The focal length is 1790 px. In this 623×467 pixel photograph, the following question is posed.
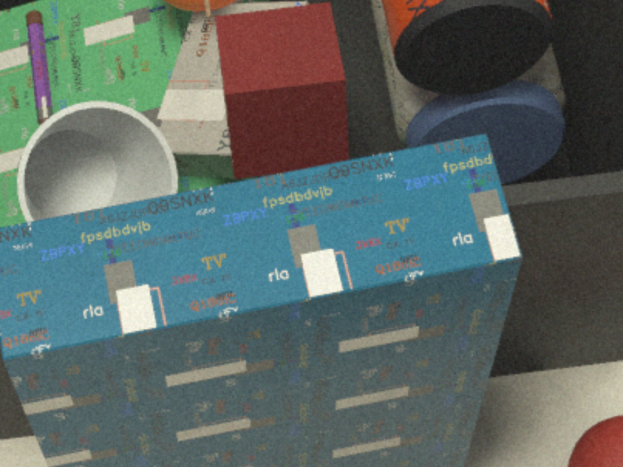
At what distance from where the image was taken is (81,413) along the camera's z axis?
732 millimetres

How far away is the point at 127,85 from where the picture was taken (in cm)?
94.6

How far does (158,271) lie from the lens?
67.7cm

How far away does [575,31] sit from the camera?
3.170 ft

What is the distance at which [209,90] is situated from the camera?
88.8cm

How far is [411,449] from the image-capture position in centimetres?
87.6

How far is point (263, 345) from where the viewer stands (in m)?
0.707

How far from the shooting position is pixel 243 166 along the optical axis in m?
0.837

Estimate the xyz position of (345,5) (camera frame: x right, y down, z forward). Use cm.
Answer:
(2.0, -13.6, 106.8)

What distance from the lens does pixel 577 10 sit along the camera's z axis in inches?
37.64
